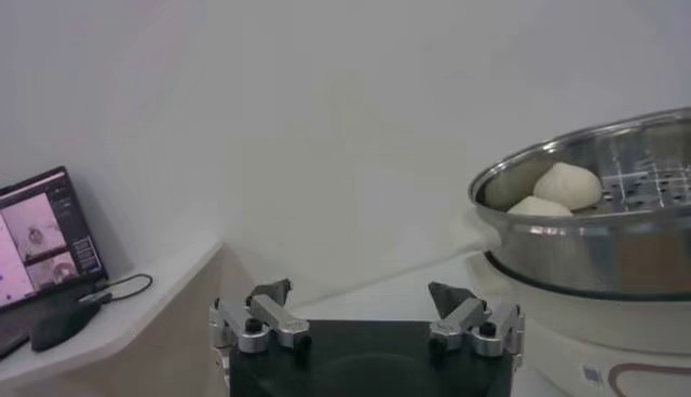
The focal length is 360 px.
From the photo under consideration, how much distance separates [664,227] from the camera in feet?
0.80

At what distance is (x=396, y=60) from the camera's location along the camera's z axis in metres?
0.67

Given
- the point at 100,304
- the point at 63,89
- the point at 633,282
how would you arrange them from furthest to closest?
1. the point at 63,89
2. the point at 100,304
3. the point at 633,282

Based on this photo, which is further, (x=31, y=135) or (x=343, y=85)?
(x=31, y=135)

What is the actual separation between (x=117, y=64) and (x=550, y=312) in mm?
840

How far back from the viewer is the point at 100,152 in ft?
2.43

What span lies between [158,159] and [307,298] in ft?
1.42

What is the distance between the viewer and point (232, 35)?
678mm

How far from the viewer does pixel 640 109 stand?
65.4cm

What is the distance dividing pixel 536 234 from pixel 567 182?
6.73 inches

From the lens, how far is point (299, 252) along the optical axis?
765mm

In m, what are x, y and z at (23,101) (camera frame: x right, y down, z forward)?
(-0.671, -0.203, 0.728)

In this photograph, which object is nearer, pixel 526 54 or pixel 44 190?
pixel 526 54

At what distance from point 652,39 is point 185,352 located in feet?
3.73

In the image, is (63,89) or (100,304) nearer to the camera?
(100,304)

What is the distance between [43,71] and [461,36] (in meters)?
0.83

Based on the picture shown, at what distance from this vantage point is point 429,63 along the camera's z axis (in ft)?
2.19

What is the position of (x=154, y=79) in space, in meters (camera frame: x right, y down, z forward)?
(-0.384, -0.241, 0.704)

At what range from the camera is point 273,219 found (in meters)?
0.75

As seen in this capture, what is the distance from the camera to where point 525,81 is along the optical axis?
2.179ft

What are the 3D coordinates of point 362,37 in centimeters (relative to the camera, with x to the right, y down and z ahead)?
(2.8, -30.5, 66.3)

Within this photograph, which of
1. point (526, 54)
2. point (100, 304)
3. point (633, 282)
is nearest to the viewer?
point (633, 282)

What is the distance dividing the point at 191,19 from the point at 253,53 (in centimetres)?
13.2
